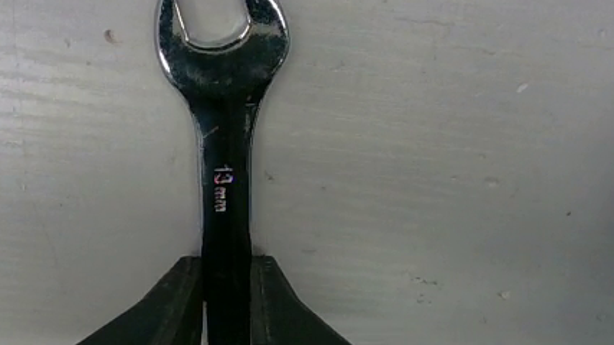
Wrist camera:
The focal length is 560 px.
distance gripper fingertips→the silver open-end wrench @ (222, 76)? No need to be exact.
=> Estimated at 2 inches.
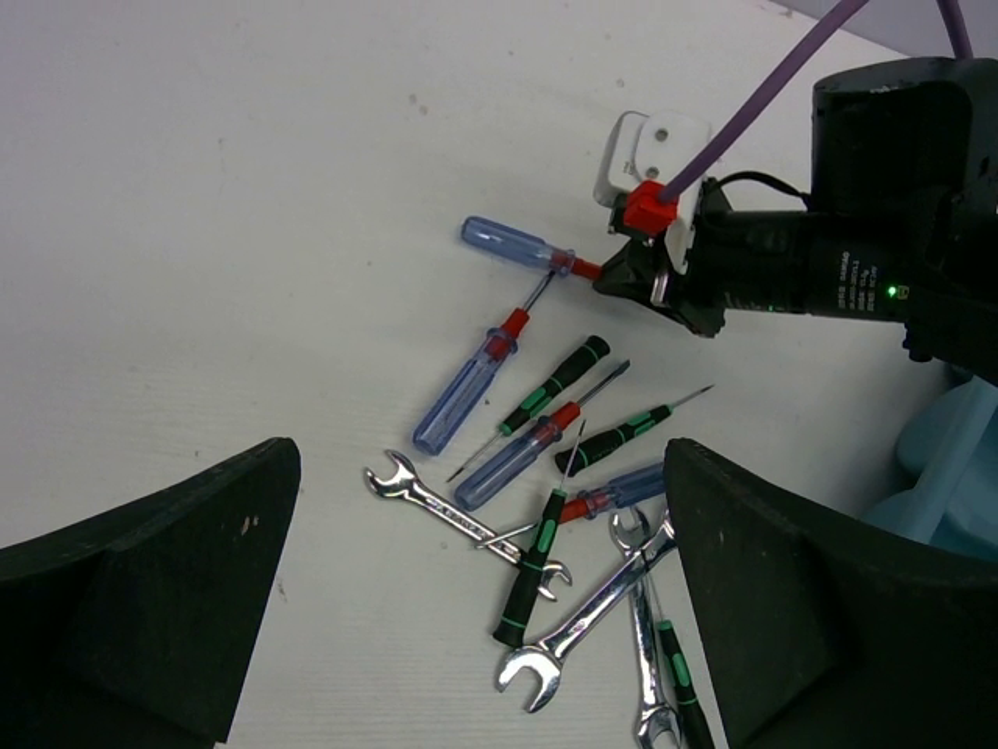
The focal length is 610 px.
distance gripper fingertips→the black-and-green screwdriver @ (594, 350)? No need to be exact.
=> Estimated at 11 inches.
